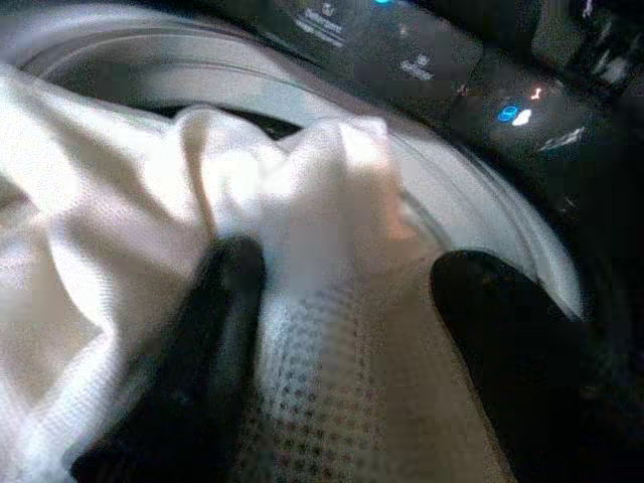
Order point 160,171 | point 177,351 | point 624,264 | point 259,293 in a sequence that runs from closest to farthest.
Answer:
1. point 177,351
2. point 259,293
3. point 160,171
4. point 624,264

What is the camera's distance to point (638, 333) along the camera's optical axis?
262 millimetres

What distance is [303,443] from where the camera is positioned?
0.07 m

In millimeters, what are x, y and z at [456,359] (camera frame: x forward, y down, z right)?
(85, 26, 28)

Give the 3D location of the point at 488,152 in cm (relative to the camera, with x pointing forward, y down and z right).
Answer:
(36.2, -7.5, 14.9)

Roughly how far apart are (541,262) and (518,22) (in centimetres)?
19.5

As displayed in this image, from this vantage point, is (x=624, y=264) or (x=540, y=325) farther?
(x=624, y=264)

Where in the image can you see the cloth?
(303,201)

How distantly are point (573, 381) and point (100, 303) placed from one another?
80 mm

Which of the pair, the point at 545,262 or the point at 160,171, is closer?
the point at 160,171

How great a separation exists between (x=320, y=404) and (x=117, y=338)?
3.9 centimetres

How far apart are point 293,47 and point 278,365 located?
33.2 centimetres

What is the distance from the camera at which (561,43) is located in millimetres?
285

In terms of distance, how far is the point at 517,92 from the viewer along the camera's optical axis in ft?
1.04

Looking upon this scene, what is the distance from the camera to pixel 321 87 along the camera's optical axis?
1.214 ft

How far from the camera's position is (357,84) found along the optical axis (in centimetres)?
35.5

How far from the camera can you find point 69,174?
96 millimetres

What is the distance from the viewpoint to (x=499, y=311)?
7.6 cm
